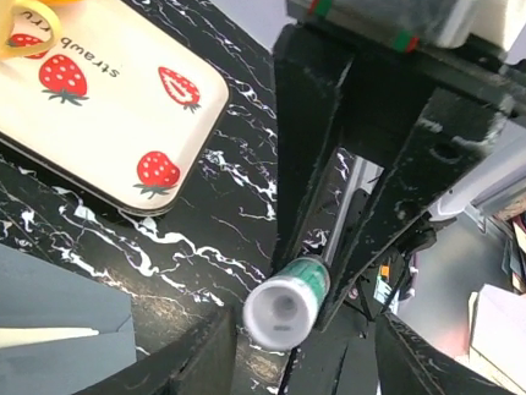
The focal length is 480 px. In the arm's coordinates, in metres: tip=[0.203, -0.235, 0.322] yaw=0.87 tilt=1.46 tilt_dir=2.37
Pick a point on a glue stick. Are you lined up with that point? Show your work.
Glue stick: at (283, 307)
Where the gripper would land if lowered vertically: (307, 319)
Offset right in the picture ≈ -0.015 m
Offset up in the picture ≈ -0.005 m, after correcting for the viewing angle (in raw pixels, the point is above the landing spot)
Picture right, in the arm's axes = (cos(yaw), sin(yaw)) = (cos(0.87), sin(0.87)) = (0.645, 0.764)
Picture up, in the arm's axes = (-sin(yaw), cos(yaw)) = (-0.764, 0.645)
Move = offset right * picture right + offset up * picture up = -0.015 * (0.645, 0.764) + (-0.005) * (-0.764, 0.645) = (-0.006, -0.015) m
New position = tip + move = (0.203, -0.235) + (-0.006, -0.015) = (0.197, -0.250) m
Distance to move = sqrt((-0.006)^2 + (-0.015)^2) = 0.016 m
Lined up (within 0.02 m)? 0.016 < 0.02, so yes
